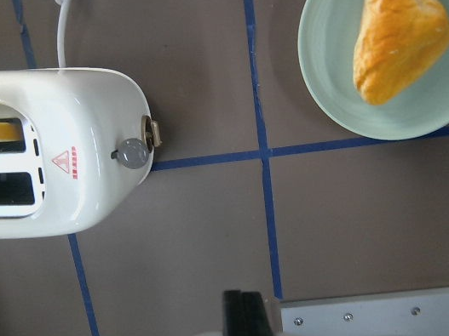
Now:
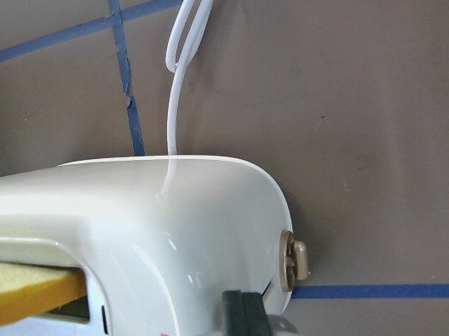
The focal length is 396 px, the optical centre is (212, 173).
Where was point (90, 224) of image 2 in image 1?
[25, 90]
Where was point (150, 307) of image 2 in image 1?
[64, 133]
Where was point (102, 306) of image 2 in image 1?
[34, 139]
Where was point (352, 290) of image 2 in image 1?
[188, 160]
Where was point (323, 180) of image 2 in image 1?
[168, 88]
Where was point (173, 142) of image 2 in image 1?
[62, 58]
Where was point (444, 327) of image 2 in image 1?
[240, 178]
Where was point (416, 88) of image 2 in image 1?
[221, 29]
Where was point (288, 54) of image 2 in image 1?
[143, 0]
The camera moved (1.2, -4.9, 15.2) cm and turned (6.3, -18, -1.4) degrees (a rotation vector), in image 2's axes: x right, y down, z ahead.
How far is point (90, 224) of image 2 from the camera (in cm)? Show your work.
In image 1: (25, 90)
Lens distortion: small
Corrected for the turn = (25, 90) rotated by (-6.3, 18, 1.4) degrees = (165, 137)
Parallax in y = 137 - 224 = -87 px
Pixels from centre = 137 - 173 = -36 px
Depth = (focal length · move down - pixels from centre · move ahead) / parallax = (396 · (-4.9) - (-36) · 15.2) / (-87) = (-1940.4 - (-547.2)) / (-87) = -1393.2 / (-87) = 16.0 cm
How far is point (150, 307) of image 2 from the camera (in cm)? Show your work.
In image 1: (64, 133)
Lens distortion: small
Corrected for the turn = (64, 133) rotated by (-6.3, 18, 1.4) degrees = (196, 176)
Parallax in y = 176 - 307 = -131 px
Pixels from centre = 176 - 173 = 3 px
Depth = (focal length · move down - pixels from centre · move ahead) / parallax = (396 · (-4.9) - 3 · 15.2) / (-131) = (-1940.4 - 45.6) / (-131) = -1986 / (-131) = 15.2 cm
